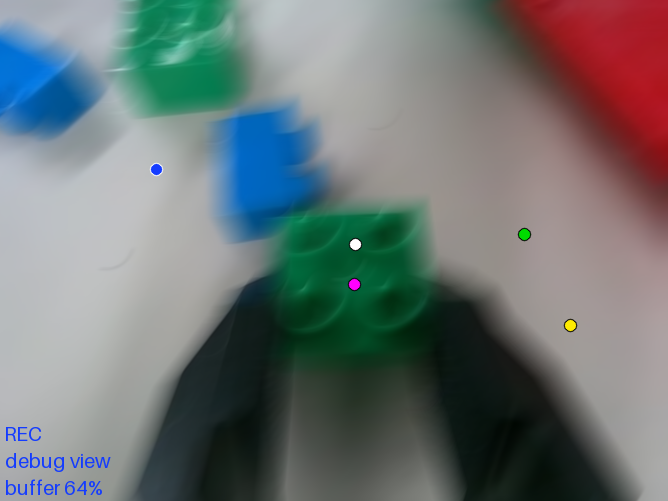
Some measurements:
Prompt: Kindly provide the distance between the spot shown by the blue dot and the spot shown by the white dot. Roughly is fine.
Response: 8 cm

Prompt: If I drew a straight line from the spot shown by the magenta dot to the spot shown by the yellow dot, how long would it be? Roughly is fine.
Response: 6 cm

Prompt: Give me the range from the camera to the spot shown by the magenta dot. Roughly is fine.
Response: 8 cm

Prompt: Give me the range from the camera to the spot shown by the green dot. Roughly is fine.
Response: 11 cm

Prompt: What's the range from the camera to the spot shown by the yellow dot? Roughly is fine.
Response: 10 cm

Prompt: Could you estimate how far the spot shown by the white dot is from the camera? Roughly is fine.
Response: 8 cm

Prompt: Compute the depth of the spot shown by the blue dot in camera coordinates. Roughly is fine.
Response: 13 cm

